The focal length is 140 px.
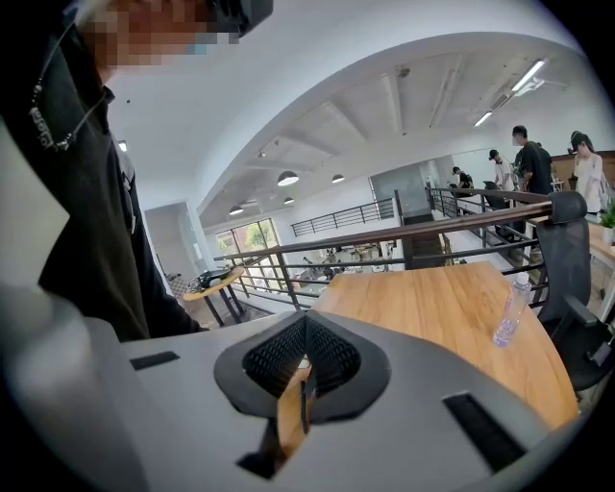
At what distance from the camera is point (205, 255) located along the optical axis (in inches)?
102.20

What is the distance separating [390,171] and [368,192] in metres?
1.295

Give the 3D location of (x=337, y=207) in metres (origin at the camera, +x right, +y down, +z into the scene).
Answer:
(1.383, -1.686, 6.691)

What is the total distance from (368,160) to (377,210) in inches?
83.65

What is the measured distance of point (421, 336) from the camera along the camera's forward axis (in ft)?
1.219

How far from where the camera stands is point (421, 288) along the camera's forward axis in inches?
23.16

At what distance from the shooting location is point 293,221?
27.035 ft

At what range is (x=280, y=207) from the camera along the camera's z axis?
703.2 centimetres

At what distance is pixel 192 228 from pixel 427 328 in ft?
11.513

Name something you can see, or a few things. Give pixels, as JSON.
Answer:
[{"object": "water bottle", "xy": [508, 314]}, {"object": "office chair", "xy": [569, 264]}]

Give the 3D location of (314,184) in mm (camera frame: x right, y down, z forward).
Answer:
(305, -2811, 6796)

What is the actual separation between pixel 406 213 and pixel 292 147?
5.132 m

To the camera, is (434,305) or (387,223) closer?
(434,305)

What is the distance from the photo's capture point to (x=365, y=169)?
547.4cm

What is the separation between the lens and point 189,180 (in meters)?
2.357

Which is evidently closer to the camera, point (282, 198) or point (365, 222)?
point (365, 222)

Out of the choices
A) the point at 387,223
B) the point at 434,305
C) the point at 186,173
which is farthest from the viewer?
the point at 387,223

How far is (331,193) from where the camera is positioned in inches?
263.38
